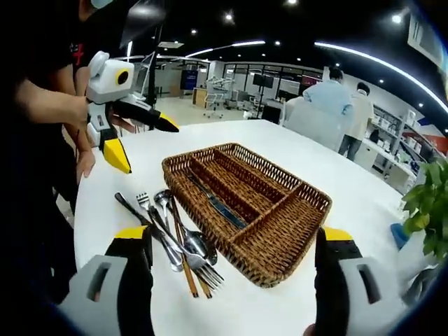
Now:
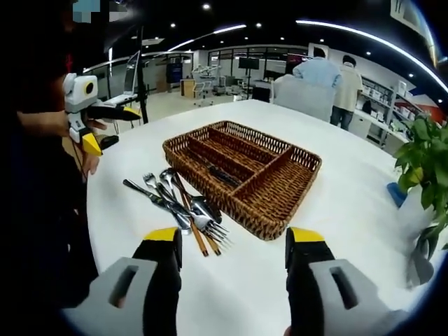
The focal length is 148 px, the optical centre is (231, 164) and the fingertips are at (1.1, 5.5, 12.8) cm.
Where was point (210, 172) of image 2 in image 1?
[210, 203]
